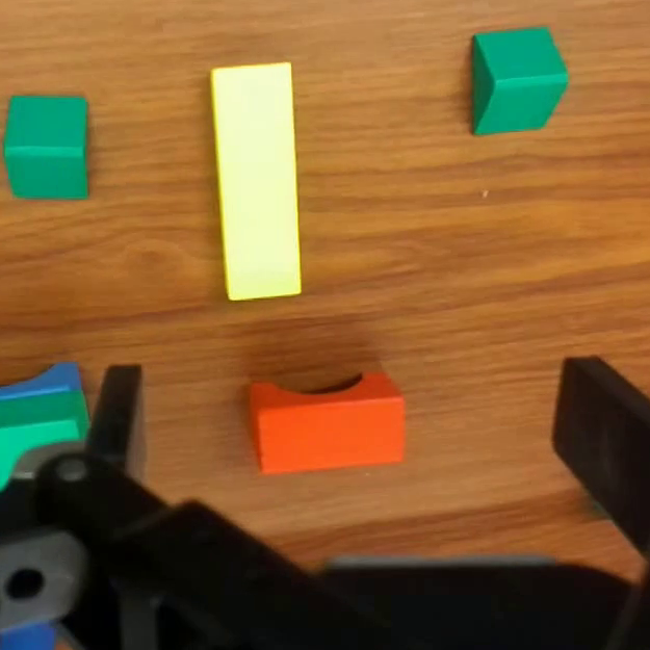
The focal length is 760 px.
[request] Could you tell me the width of the orange block at (333,430)?
1) 2.8 inches 2) 1.3 inches
[reply] 2)
[request] I'd like the real length of the orange block at (333,430), please.
1) 2.5 inches 2) 0.7 inches 3) 1.3 inches 4) 0.3 inches
[reply] 1)
[request] Estimate the camera's range to the orange block at (333,430).
1) 22.7 inches 2) 73.7 inches 3) 12.6 inches 4) 40.9 inches
[reply] 3)
